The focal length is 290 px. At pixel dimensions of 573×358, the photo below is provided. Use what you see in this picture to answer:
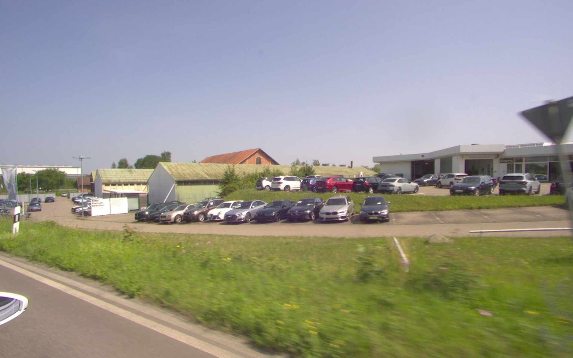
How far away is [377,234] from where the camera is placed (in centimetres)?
1368

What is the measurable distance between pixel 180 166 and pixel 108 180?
108 ft

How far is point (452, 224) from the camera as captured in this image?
613 inches

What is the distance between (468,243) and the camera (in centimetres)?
1017

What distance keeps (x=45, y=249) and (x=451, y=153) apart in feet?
164

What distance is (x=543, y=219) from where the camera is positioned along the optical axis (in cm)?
1508

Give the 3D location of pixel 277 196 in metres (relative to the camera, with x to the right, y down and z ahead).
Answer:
(-0.88, 1.12, 28.37)

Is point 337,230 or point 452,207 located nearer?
point 337,230

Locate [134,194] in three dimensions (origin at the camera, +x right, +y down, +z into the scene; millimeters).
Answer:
(-22739, 1368, 43815)

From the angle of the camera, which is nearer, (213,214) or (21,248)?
(21,248)

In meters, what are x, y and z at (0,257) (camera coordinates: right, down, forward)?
(-6.34, 1.56, 6.48)

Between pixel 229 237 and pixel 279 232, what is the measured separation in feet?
8.82

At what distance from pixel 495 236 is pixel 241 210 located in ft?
52.4

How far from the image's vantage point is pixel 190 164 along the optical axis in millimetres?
54474

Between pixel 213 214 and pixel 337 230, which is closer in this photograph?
pixel 337 230

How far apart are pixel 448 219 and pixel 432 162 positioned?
49653 mm

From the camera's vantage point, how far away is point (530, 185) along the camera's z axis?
21180mm

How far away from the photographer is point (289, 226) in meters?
18.6

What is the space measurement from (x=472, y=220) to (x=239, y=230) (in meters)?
13.3

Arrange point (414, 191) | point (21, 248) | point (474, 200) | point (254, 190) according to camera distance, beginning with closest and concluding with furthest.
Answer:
point (21, 248)
point (474, 200)
point (414, 191)
point (254, 190)

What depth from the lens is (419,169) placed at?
209 feet

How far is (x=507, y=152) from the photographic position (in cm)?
4091

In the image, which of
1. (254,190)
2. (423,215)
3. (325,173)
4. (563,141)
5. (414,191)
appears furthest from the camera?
(325,173)
